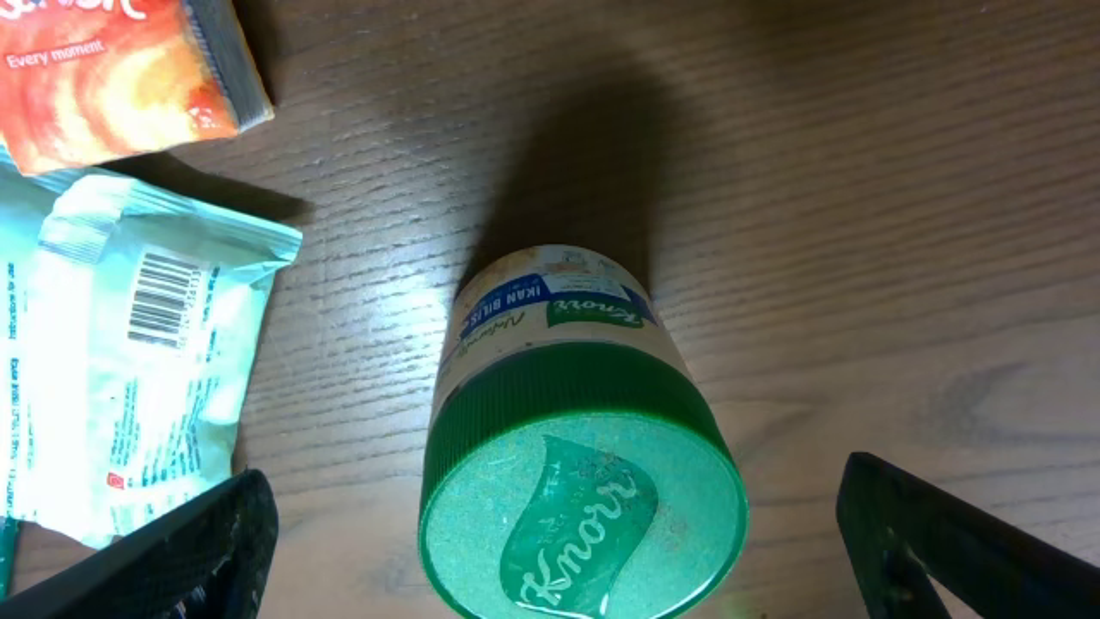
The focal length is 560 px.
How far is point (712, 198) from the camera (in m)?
0.167
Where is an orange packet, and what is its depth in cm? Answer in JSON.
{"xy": [128, 71], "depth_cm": 11.5}
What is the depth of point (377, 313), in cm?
17.7
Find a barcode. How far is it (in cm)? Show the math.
Position in the image: (165, 286)
Opposite edges: (153, 343), (173, 258)
Apparent span = sqrt((173 - 153)^2 + (343 - 258)^2) = 87 px
True span ≈ 2.3 cm
Distance from the camera = focal length * true span / apparent span = 560 * 2.3 / 87 = 14.8 cm
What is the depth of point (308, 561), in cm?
22.4
